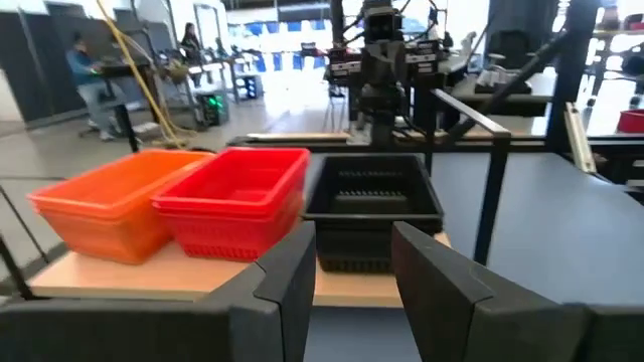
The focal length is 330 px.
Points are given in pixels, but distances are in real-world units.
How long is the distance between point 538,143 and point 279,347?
814 mm

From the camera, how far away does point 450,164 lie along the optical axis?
634 mm

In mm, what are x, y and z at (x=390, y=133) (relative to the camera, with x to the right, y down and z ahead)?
(149, -115, 733)

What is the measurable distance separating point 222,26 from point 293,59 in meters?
1.073

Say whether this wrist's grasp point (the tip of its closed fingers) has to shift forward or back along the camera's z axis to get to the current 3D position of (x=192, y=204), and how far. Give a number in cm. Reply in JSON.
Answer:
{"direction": "forward", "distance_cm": 16.9}

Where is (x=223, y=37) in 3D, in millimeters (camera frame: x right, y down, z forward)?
(-1429, -2079, 4589)

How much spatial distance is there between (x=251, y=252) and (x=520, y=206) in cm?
38.4

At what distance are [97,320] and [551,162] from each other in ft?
2.448

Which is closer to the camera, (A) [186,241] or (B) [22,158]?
(A) [186,241]

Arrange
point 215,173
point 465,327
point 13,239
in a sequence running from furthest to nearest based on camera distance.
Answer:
point 13,239 > point 215,173 > point 465,327

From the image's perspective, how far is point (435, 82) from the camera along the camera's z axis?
551 millimetres

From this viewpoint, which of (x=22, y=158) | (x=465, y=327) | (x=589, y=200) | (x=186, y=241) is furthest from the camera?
(x=22, y=158)

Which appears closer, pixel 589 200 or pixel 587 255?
pixel 587 255

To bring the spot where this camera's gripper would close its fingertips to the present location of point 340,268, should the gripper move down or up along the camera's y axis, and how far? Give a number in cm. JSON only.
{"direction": "down", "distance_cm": 5.5}

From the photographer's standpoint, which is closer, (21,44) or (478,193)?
(478,193)

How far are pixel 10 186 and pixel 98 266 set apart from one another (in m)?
3.612

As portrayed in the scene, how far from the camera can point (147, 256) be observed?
31.8 cm

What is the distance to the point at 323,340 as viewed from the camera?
276 millimetres

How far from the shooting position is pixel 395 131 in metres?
0.760

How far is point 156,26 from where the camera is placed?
14.228 ft

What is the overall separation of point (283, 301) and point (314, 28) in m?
4.957

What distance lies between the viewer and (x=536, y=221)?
1.384 ft

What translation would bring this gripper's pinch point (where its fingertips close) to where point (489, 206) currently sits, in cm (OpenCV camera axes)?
(10.3, -0.4, 11.2)

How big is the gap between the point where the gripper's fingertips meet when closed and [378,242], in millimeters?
157

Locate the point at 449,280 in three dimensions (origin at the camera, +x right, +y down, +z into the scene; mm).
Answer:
(25, 20, 66)

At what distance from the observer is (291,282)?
0.222ft

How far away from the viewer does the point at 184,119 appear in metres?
4.629
